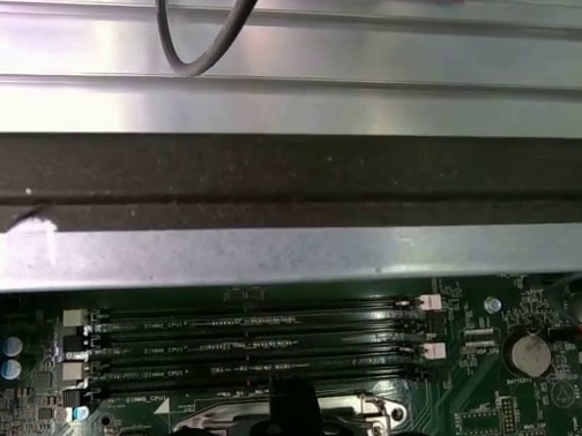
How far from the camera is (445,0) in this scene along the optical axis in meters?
0.287

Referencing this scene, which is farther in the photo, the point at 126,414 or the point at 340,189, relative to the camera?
the point at 126,414

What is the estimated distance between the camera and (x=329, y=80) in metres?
0.262

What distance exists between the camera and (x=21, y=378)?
0.182m

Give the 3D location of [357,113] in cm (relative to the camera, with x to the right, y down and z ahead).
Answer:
(3.7, -5.9, 26.4)

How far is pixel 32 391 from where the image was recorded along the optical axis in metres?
0.182

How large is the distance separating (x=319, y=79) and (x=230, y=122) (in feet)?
0.184

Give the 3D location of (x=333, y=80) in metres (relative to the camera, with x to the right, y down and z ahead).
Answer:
(0.023, -0.077, 0.263)

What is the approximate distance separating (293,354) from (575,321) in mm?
144

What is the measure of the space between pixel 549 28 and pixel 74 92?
11.21 inches

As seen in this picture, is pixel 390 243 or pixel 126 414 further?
pixel 126 414

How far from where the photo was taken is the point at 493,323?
0.738ft

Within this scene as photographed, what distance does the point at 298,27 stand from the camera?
26.7 cm

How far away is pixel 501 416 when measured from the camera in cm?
21.7

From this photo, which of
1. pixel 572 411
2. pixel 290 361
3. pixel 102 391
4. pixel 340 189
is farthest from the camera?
pixel 572 411

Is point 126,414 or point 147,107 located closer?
point 126,414

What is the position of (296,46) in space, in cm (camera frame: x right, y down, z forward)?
(0.3, -9.7, 26.4)

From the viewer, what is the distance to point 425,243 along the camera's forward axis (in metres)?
0.061

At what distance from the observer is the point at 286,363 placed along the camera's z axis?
20.1cm

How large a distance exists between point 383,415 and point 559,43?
9.87 inches

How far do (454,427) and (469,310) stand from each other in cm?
5.5

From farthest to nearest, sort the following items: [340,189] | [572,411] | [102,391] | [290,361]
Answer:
[572,411]
[290,361]
[102,391]
[340,189]
